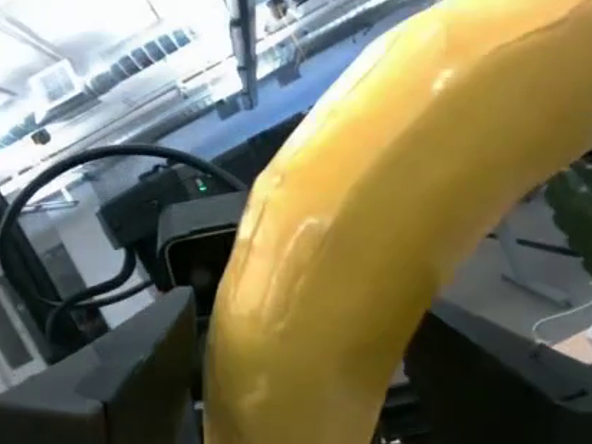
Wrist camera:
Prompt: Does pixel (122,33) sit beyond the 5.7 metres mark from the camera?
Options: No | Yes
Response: No

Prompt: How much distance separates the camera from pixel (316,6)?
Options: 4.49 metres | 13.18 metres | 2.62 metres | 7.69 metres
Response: 4.49 metres

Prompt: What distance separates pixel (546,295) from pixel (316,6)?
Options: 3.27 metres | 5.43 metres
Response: 3.27 metres

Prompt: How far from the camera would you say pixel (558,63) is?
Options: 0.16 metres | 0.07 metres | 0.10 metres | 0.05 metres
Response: 0.07 metres

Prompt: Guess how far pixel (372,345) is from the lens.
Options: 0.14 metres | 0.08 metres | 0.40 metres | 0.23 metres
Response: 0.08 metres

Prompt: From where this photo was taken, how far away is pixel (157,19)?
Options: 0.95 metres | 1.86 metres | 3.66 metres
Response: 3.66 metres

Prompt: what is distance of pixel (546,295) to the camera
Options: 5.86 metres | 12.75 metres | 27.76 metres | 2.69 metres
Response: 2.69 metres

